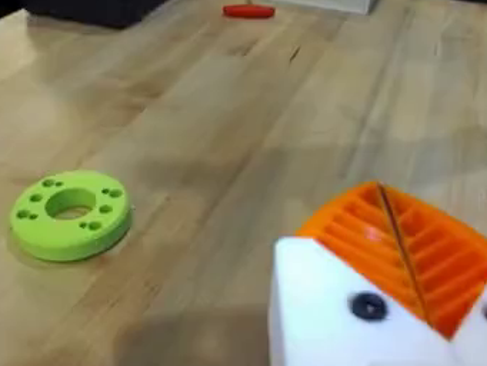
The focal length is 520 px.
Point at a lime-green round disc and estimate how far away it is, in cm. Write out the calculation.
Location: (60, 238)
Edge pixels: (12, 228), (128, 204)
Span in the image = √((128 - 12)² + (228 - 204)²) = 118 px
Physical span ≈ 8.4 cm
Distance from the camera = focal length × physical span / span in the image = 520 × 8.4 / 118 = 37.0 cm
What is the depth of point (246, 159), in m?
0.49
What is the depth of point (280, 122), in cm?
54.8
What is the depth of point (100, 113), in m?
0.55
